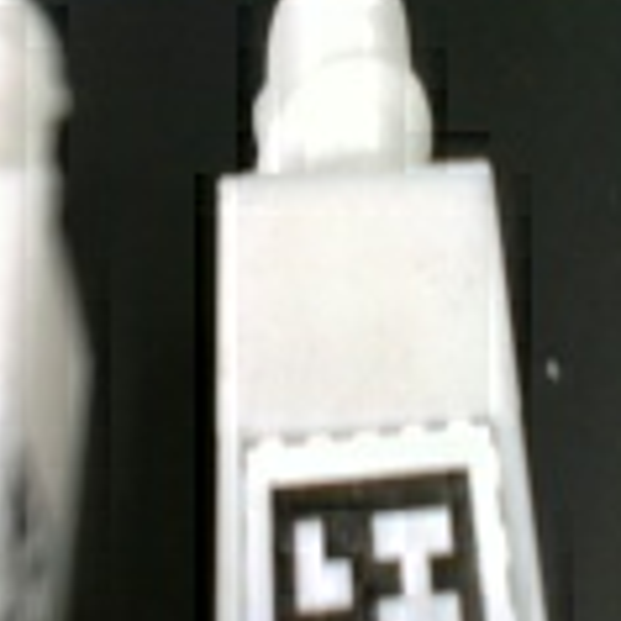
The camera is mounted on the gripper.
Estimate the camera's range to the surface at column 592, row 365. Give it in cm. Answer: In this image, the depth of the surface at column 592, row 365 is roughly 14.4 centimetres.
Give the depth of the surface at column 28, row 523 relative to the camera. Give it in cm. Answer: The surface at column 28, row 523 is at a depth of 11.2 centimetres.
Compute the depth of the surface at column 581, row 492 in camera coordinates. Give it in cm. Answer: The camera is separated from the surface at column 581, row 492 by 13.7 centimetres.
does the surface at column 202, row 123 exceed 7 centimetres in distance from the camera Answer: yes
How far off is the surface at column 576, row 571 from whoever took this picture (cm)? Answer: The photo places the surface at column 576, row 571 at a depth of 13.3 centimetres.
